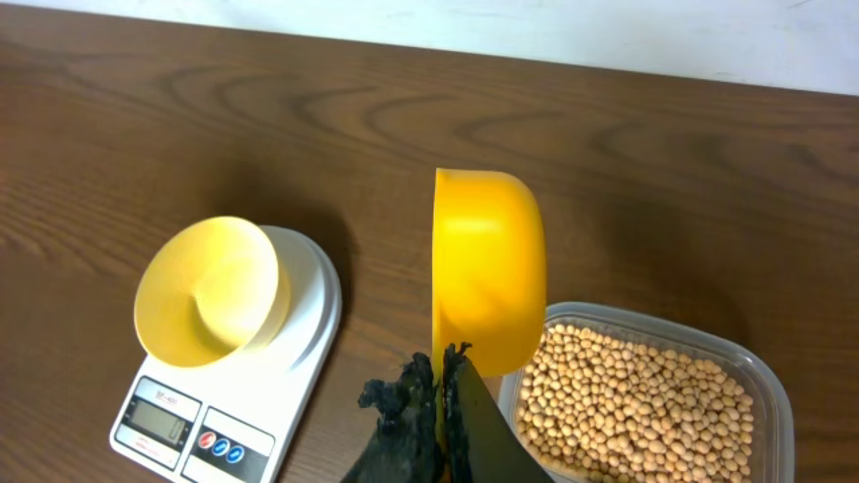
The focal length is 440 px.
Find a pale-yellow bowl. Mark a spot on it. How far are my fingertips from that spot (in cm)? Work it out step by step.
Where the fingertips would meet: pixel (424, 399), depth ≈ 9.5 cm
Pale-yellow bowl: pixel (208, 290), depth ≈ 37.3 cm
Forward = object depth − fingertip depth = 37.3 − 9.5 = 27.8 cm
Right of the fingertips ≈ -18.6 cm
Down from the fingertips ≈ 0.9 cm
Distance = √(forward² + right² + down²) = √(27.8² + (-18.6)² + 0.9²) = 33.5 cm
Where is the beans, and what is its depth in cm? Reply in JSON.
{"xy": [631, 404], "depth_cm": 27.9}
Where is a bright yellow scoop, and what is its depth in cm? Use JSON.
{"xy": [490, 269], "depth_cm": 10.4}
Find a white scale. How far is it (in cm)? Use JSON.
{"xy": [201, 430], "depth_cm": 34.8}
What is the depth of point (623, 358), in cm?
29.6
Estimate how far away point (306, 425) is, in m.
0.355
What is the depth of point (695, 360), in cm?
28.2
